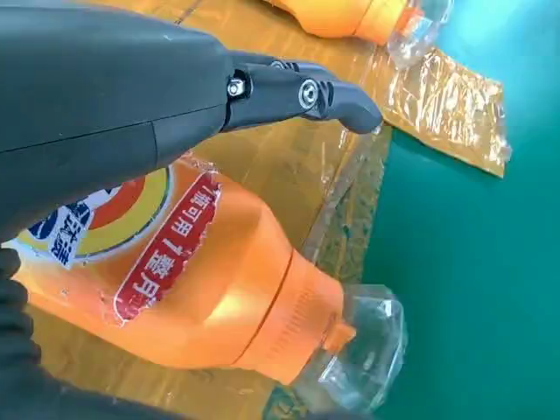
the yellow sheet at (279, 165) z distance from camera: 231 millimeters
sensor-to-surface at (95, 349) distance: 167 millimeters
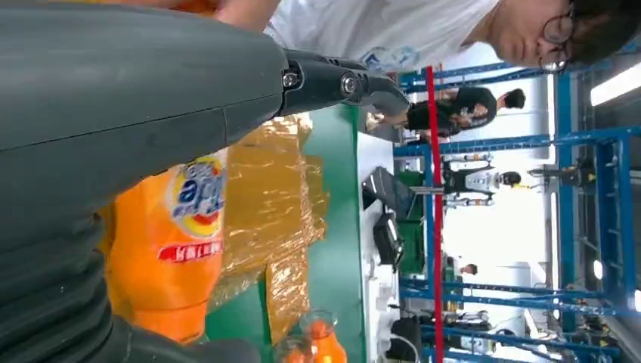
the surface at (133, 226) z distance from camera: 205 millimeters
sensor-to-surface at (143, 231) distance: 205 millimeters
